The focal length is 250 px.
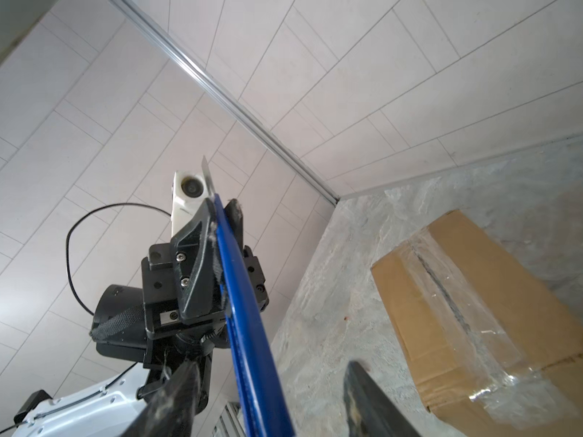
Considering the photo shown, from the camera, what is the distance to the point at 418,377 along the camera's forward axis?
0.244 m

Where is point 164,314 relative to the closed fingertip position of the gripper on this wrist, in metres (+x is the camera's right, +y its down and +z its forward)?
(-0.091, 0.015, 0.093)

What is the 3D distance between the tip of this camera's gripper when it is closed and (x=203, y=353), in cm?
21.9

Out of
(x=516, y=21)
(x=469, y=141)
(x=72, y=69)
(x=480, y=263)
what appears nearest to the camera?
(x=480, y=263)

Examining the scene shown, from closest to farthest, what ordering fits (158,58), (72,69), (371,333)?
(371,333) < (72,69) < (158,58)

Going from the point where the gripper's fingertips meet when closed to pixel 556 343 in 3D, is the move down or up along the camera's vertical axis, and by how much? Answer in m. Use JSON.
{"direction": "down", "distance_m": 0.029}

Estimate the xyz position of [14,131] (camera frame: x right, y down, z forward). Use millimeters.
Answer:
(-679, -201, 545)

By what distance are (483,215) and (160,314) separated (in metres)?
0.535

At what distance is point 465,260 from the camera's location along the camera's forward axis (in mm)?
280

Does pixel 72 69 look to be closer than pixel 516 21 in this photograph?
No

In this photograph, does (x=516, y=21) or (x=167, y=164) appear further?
(x=167, y=164)

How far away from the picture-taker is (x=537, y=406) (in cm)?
20.0

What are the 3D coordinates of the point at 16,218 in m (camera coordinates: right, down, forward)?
(-0.669, -0.002, 0.528)

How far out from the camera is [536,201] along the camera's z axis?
429mm

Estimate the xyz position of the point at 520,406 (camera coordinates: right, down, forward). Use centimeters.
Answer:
(17.7, 13.8, 20.3)

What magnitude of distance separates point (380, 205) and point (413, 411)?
1.506ft

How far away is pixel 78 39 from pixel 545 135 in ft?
3.466

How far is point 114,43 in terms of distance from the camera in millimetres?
666

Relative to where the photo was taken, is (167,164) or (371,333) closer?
(371,333)

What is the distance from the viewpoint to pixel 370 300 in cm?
54.7

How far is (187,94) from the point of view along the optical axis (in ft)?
2.445

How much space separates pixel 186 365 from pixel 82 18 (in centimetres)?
93.5

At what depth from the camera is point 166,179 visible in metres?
0.696

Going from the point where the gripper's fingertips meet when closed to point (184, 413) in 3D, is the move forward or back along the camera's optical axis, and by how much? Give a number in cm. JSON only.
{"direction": "back", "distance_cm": 1.8}

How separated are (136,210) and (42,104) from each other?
32.5 cm

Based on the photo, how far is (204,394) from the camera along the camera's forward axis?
0.858 ft

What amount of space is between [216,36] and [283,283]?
2.265 feet
